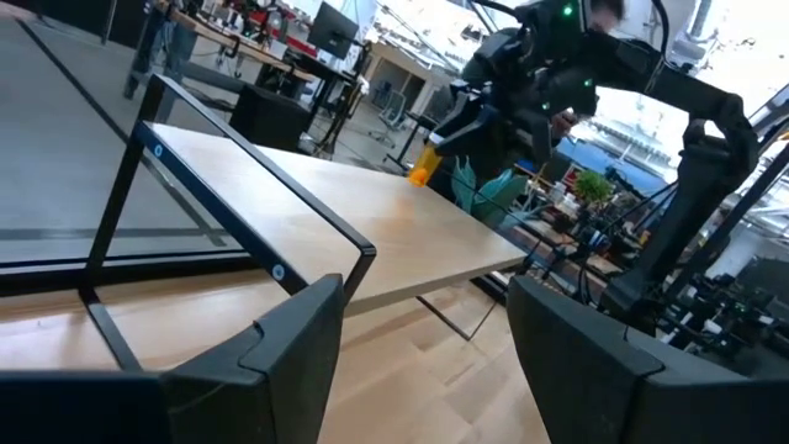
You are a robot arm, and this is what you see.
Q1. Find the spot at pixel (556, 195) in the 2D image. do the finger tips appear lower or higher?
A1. Lower

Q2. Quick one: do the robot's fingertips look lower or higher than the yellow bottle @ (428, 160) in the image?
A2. Lower

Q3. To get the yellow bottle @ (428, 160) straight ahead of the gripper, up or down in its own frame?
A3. Down

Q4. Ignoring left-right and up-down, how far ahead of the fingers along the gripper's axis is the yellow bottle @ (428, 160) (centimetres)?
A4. Roughly 38.4 cm

